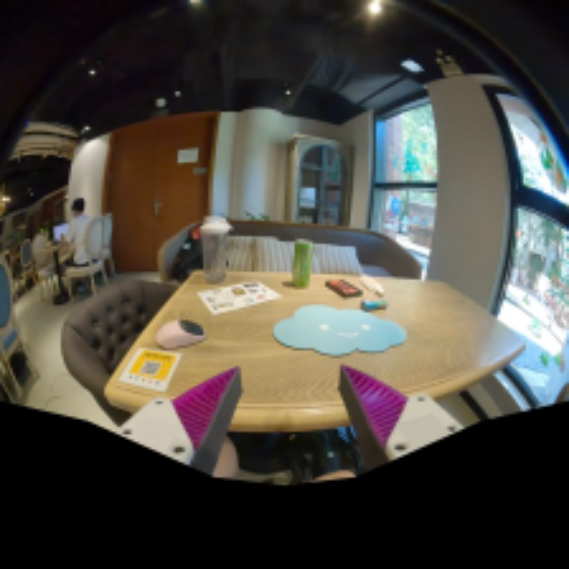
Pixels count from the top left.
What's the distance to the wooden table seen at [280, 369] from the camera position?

Its depth is about 36.5 cm.

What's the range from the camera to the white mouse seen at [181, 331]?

That's 39.5 cm.

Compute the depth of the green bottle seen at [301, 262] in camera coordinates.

That's 70.3 cm.

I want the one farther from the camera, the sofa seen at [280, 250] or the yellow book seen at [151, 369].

That would be the sofa.

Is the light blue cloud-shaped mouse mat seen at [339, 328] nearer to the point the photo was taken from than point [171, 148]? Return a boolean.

True

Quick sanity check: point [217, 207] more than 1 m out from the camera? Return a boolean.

True

